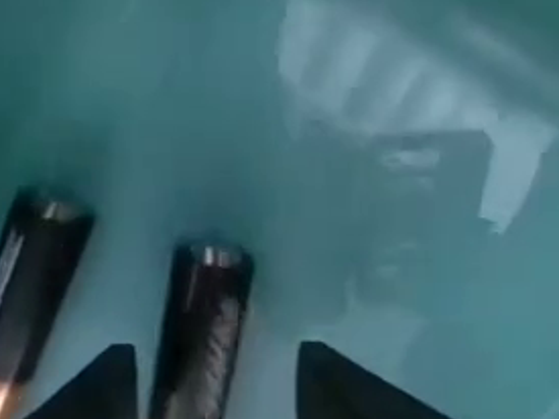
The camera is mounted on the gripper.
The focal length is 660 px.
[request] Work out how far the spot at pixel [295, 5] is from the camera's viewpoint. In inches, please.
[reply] 4.4 in.
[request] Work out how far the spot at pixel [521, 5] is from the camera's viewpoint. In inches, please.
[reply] 4.5 in.
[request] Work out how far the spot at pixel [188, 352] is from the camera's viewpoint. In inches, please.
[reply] 4.2 in.
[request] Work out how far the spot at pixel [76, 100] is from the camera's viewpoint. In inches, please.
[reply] 4.2 in.
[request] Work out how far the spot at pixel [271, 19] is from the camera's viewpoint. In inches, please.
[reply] 4.3 in.
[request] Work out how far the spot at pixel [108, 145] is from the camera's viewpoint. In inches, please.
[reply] 4.4 in.
